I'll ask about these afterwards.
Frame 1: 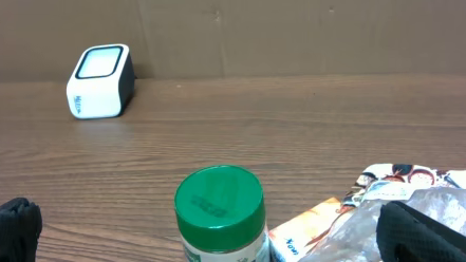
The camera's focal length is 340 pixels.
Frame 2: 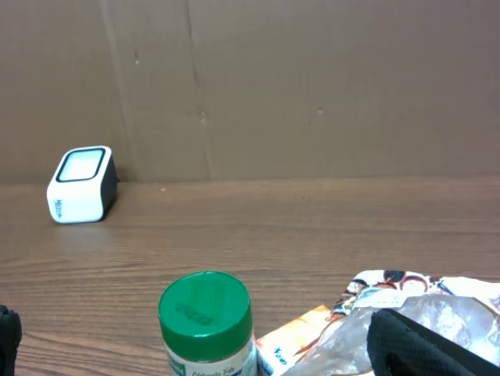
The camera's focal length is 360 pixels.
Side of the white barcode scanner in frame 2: left.
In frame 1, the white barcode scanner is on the left.
